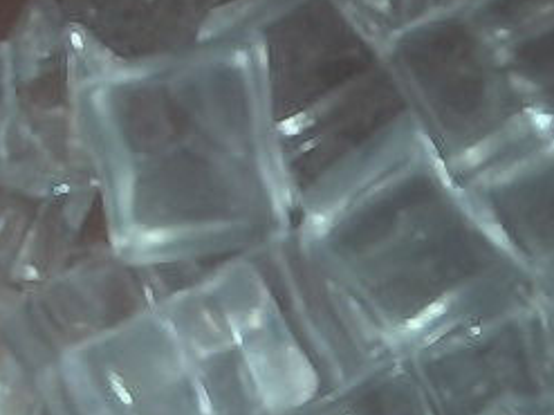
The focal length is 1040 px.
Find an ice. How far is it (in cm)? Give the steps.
Position in the image: (178, 135)
Opposite edges: (166, 54), (201, 257)
Apparent size = √((201 - 166)² + (257 - 54)²) = 206 px
True size ≈ 2.8 cm
Depth = focal length · true size / apparent size = 1040 · 2.8 / 206 = 14.1 cm
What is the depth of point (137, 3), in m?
0.148
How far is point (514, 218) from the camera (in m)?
0.136
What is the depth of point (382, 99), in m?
0.140
